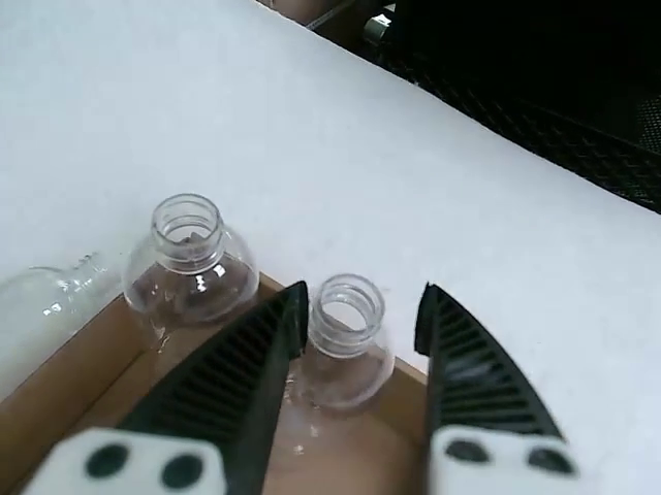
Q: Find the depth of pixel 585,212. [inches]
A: 14.2 in
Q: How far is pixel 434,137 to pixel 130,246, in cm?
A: 24.7 cm
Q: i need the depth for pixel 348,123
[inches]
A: 14.6 in
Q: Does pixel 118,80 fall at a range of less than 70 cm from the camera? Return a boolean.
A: True
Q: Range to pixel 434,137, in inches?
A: 15.0 in
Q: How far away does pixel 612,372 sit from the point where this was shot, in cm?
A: 27.4 cm
